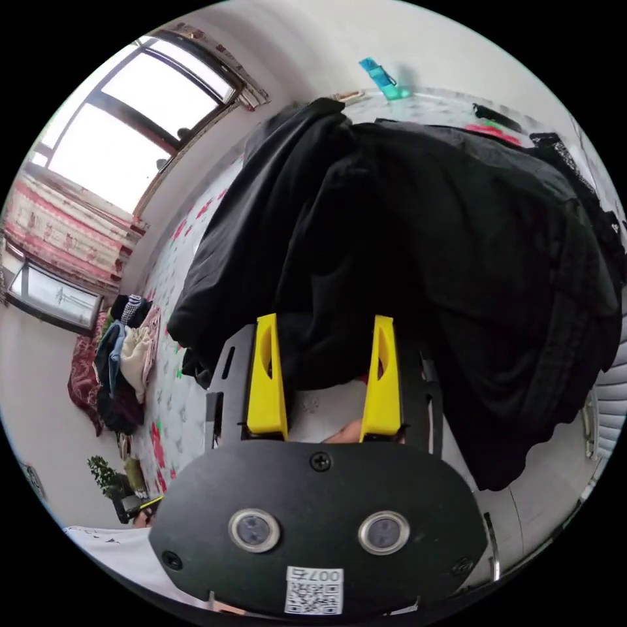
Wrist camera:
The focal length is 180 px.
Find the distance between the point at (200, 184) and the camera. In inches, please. I'd say 57 in.
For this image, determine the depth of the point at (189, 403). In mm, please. The point at (189, 403) sits about 499 mm away.
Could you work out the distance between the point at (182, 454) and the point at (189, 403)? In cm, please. Somewhere around 22 cm.
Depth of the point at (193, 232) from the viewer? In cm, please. Close to 103 cm.
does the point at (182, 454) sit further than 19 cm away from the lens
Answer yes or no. Yes.
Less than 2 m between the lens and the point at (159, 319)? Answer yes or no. Yes.
